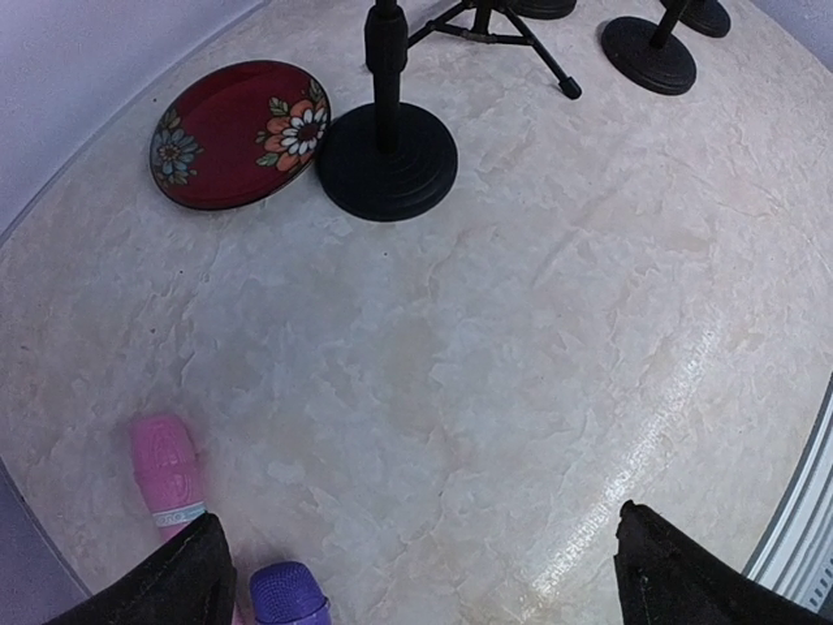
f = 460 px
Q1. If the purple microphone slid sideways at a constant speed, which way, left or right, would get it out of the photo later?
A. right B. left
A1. A

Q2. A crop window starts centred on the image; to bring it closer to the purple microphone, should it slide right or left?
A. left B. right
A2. A

